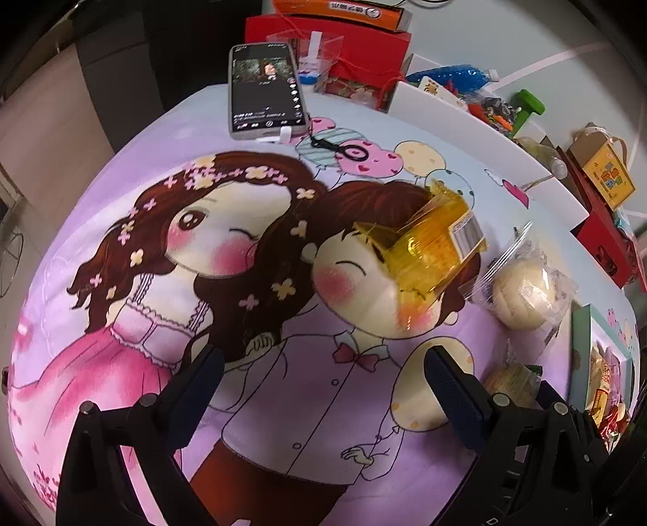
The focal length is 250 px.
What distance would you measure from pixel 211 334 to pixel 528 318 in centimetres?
21.7

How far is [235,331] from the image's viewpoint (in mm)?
134

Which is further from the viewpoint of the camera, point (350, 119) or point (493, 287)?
point (350, 119)

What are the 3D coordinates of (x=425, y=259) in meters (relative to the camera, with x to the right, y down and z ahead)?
(0.056, -0.011, 0.128)

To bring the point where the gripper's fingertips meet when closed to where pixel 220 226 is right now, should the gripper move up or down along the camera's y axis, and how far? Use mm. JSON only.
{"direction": "up", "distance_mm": 68}

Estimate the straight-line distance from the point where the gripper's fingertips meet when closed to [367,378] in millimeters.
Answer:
34

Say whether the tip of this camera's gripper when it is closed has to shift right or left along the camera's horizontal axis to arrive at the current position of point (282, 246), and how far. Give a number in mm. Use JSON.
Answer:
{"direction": "left", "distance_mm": 24}

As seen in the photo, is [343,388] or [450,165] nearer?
[343,388]

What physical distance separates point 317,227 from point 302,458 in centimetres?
14.3

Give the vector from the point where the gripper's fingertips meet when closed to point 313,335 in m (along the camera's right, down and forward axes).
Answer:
(-0.004, -0.003, 0.007)

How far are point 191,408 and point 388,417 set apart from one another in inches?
4.17

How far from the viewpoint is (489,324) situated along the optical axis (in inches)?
6.22

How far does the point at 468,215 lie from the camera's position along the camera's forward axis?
141mm

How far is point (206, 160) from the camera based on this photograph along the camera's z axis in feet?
0.574

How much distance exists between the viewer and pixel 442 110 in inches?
9.84

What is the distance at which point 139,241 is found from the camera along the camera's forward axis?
0.466 feet

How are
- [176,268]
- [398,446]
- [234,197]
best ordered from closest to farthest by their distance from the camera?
[398,446]
[176,268]
[234,197]

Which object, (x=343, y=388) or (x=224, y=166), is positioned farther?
(x=224, y=166)

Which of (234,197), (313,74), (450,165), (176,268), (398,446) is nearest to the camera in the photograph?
(398,446)

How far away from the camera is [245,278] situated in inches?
5.70

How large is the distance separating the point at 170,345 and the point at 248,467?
0.084 meters

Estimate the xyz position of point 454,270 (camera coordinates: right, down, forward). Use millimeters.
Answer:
(79, -5, 134)

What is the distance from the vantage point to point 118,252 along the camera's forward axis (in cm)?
13.6

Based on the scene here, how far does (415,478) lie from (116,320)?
217 millimetres

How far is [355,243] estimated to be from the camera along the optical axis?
16.2 centimetres

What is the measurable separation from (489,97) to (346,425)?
0.659 m

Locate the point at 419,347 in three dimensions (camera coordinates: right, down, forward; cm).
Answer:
(6.0, 4.3, 14.2)
